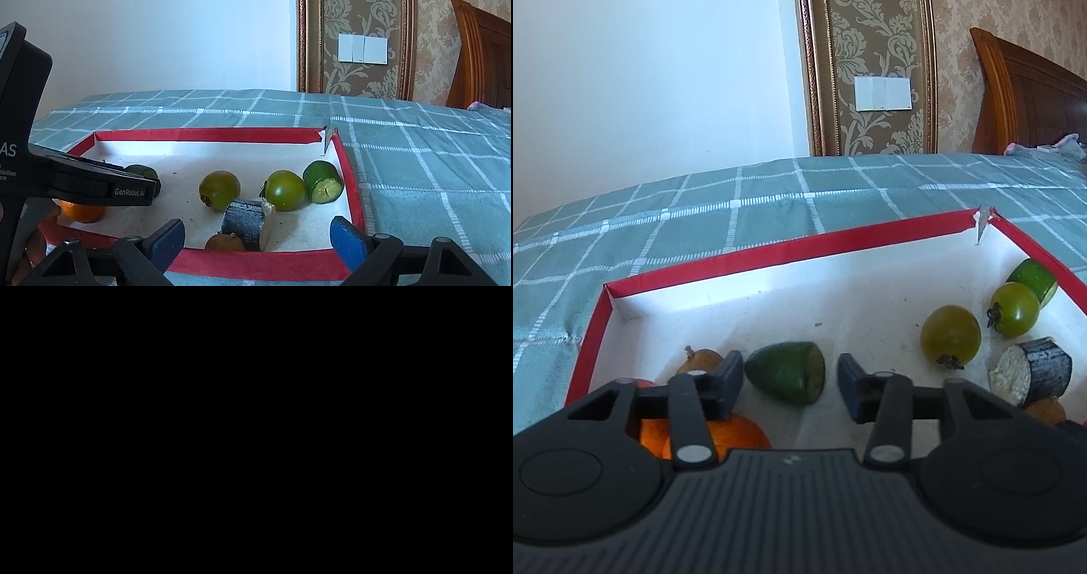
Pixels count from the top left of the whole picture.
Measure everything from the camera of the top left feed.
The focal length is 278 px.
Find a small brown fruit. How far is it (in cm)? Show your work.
Pixel: (224, 240)
Endpoints: (207, 240), (243, 244)
Apparent span = sqrt((243 - 207)**2 + (244 - 240)**2) = 36 px
True span ~ 2.4 cm
Depth = focal length * true span / apparent span = 278 * 2.4 / 36 = 18.5 cm
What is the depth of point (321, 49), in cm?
77.9
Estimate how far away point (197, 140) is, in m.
0.332
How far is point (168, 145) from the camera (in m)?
0.336
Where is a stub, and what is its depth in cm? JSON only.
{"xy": [247, 222], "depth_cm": 18.4}
